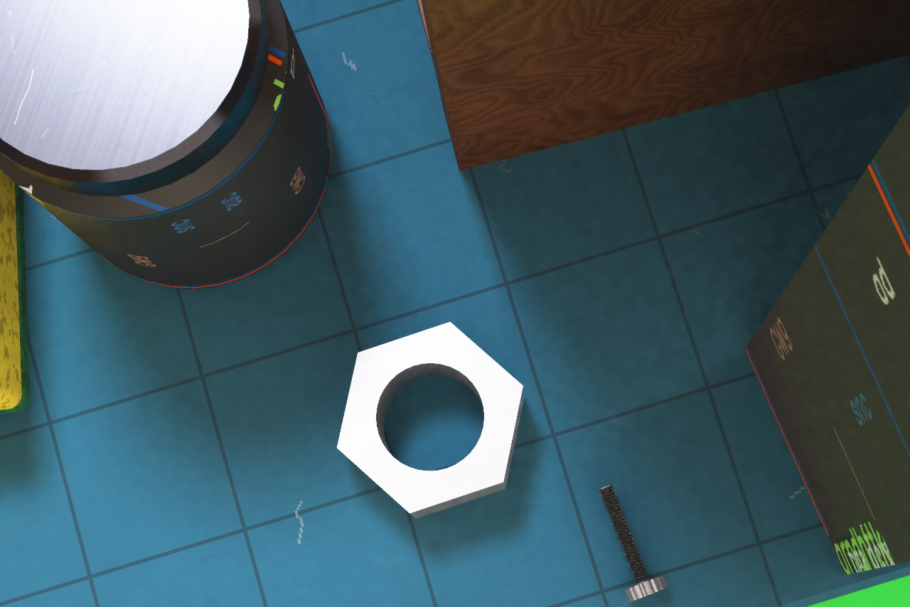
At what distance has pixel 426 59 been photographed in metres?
0.46

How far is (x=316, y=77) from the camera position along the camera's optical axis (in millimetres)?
458

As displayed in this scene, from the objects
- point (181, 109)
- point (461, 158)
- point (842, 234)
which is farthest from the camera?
point (461, 158)

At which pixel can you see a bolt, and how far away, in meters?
(630, 549), 0.428 meters

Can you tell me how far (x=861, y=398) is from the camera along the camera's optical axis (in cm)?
33.6

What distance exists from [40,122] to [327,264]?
11.1cm

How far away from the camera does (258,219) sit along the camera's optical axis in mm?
407

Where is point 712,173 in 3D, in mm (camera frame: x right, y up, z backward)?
(62, 31, -448)

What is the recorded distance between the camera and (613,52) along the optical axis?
389 mm

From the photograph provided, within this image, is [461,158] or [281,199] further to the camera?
[461,158]

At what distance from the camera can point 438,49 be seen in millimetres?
359

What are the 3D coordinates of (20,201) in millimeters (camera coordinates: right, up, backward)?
(-106, 25, -452)

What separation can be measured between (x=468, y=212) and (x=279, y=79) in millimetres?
91

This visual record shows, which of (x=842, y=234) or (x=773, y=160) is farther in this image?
(x=773, y=160)

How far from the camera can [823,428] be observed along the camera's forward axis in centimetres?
38.4

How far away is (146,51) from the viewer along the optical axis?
1.160 feet

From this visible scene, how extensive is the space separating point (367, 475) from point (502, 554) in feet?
0.13

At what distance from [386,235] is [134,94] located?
11.0 cm
